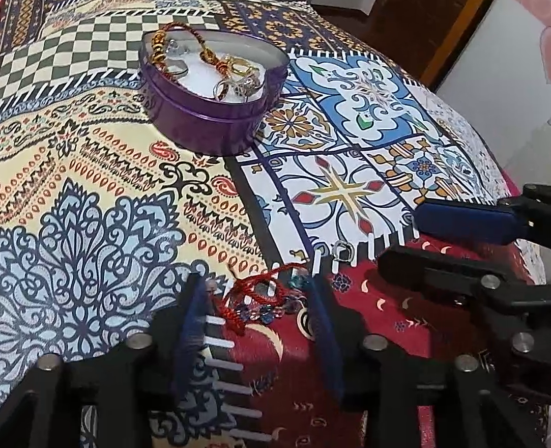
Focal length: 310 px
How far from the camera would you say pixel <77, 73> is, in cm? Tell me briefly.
Looks like 17.1 cm.
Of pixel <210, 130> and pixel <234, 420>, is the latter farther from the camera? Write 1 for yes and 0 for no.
0
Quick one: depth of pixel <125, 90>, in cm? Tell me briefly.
Maybe 17.3 cm.
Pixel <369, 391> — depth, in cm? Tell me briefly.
About 6.8 cm.
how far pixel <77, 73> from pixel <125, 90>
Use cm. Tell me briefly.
Straight line: 4.8 cm.
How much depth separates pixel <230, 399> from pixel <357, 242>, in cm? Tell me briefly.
4.6 cm, approximately.
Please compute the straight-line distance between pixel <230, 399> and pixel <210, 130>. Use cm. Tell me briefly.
Around 12.3 cm.
